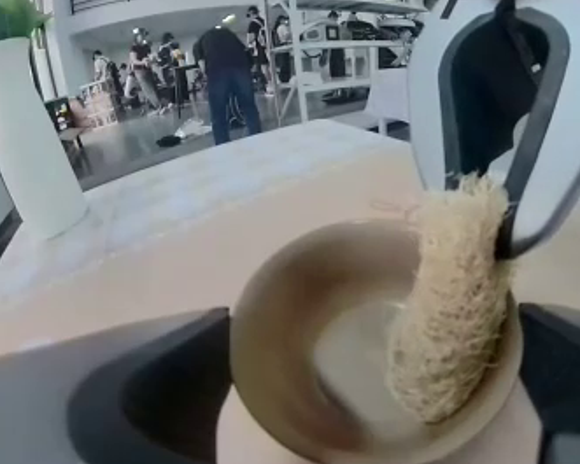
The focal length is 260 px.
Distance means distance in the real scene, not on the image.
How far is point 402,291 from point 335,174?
7.98 inches

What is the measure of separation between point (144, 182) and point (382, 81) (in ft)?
6.937

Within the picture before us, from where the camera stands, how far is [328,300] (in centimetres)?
14.1

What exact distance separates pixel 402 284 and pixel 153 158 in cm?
254.1

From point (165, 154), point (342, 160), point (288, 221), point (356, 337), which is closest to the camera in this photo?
point (356, 337)

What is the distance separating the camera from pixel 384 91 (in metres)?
1.890

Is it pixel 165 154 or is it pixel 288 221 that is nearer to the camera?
pixel 288 221

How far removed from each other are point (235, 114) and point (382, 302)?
7.613 feet

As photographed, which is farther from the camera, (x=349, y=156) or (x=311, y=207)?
(x=349, y=156)

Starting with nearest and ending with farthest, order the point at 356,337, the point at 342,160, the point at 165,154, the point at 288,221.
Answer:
the point at 356,337, the point at 288,221, the point at 342,160, the point at 165,154

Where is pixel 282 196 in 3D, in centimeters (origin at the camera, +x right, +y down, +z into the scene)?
(-0.8, -3.7, 28.9)

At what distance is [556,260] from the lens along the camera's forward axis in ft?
0.438

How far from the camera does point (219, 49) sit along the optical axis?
181.6 centimetres

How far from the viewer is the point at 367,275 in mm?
139

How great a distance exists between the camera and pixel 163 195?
0.344 metres

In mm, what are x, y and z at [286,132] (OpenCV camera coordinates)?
(-13, -185, 482)

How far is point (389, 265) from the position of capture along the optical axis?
0.438ft

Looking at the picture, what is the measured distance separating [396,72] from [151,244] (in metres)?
2.170

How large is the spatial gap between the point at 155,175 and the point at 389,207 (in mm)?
352

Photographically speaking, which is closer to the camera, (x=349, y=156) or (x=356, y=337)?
(x=356, y=337)

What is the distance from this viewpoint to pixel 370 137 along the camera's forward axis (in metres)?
0.396

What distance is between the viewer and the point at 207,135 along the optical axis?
8.135 feet

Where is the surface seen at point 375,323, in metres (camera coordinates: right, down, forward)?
(0.043, 0.050, 0.136)
